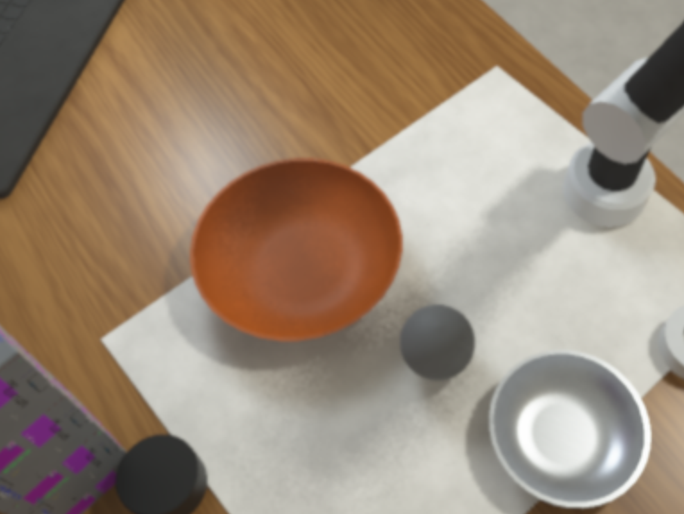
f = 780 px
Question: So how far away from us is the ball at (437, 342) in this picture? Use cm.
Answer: About 55.5 centimetres

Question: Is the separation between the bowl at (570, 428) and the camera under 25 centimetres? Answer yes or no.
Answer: No

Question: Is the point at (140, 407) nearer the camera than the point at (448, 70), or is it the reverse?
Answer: The point at (140, 407)

